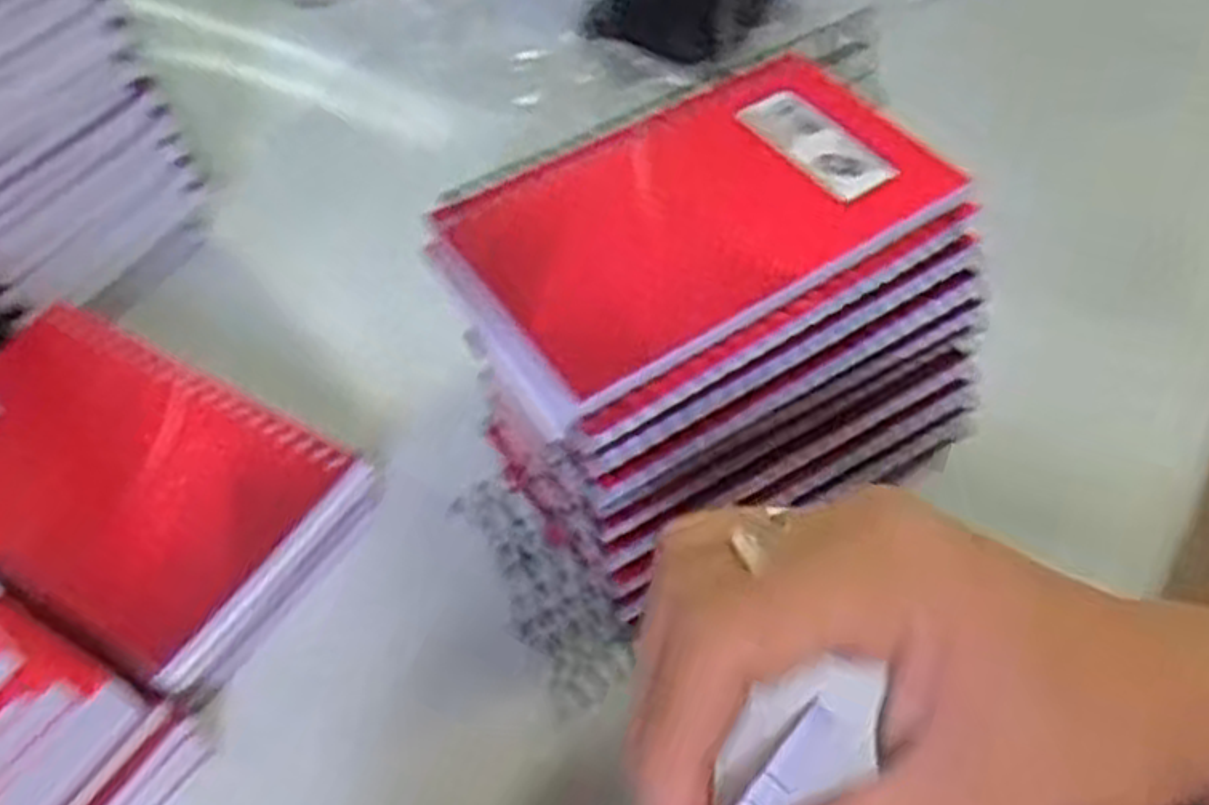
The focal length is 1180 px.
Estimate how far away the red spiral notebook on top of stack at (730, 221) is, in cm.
32.8
